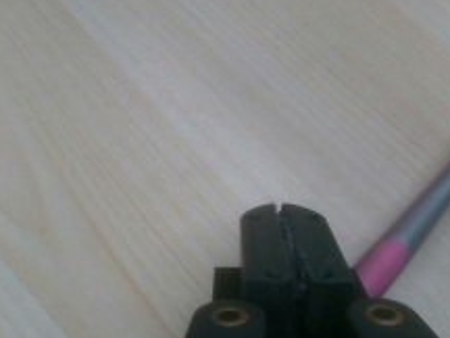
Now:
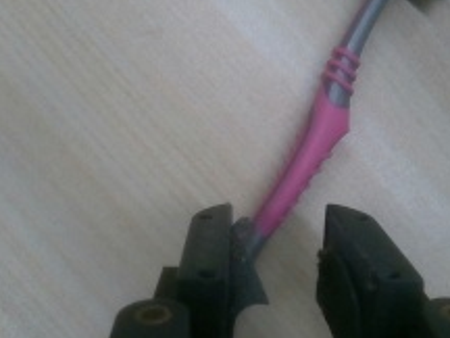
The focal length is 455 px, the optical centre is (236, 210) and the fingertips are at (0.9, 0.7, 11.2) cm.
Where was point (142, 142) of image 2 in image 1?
[346, 109]
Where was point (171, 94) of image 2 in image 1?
[371, 73]
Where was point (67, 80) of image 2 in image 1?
[276, 60]
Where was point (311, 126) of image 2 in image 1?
out of view
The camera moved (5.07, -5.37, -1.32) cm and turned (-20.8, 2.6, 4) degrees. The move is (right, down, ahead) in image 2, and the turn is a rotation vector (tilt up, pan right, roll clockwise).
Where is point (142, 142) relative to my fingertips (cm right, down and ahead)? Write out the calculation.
In image 1: (346, 109)
Lens distortion: small
Without the rotation = (346, 109) rotated by (20.8, -2.6, -4) degrees = (326, -95)
Shift in y = -95 - 142 = -237 px
Pixels from centre = -95 - 210 = -305 px
Depth = (focal length * move down - pixels from centre * move ahead) / shift = (455 * (-5.37) - (-305) * (-1.32)) / (-237) = (-2443.35 - 402.6) / (-237) = -2845.95 / (-237) = 12.0 cm
Right of the camera = (x - centre x) * depth / focal length = (142 - 236) * 12.0 / 455 = -2.5 cm
Down from the camera = (y - centre y) * depth / focal length = (142 - 210) * 12.0 / 455 = -1.8 cm
From the fingertips = (right, down, depth) - fingertips = (-2.5, -1.8, 12.0) - (0.9, 0.7, 11.2) = (-3.4, -2.5, 0.8) cm
Between the fingers? no
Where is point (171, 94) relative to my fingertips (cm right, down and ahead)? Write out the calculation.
In image 1: (371, 73)
Lens distortion: small
Without the rotation = (371, 73) rotated by (20.8, -2.6, -4) degrees = (356, -147)
Shift in y = -147 - 94 = -241 px
Pixels from centre = -147 - 210 = -357 px
Depth = (focal length * move down - pixels from centre * move ahead) / shift = (455 * (-5.37) - (-357) * (-1.32)) / (-241) = (-2443.35 - 471.24) / (-241) = -2914.59 / (-241) = 12.1 cm
Right of the camera = (x - centre x) * depth / focal length = (171 - 236) * 12.1 / 455 = -1.7 cm
Down from the camera = (y - centre y) * depth / focal length = (94 - 210) * 12.1 / 455 = -3.1 cm
From the fingertips = (right, down, depth) - fingertips = (-1.7, -3.1, 12.1) - (0.9, 0.7, 11.2) = (-2.6, -3.8, 0.9) cm
Between the fingers? no
